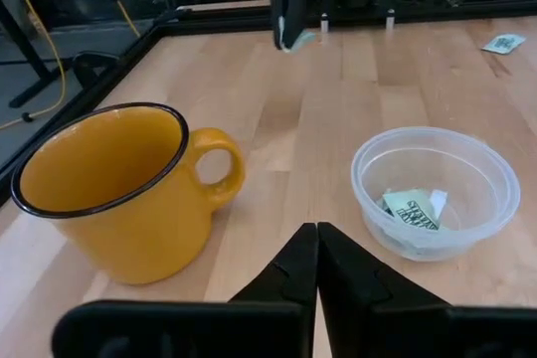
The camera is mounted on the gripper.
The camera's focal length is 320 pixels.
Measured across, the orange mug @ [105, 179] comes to 5 inches.
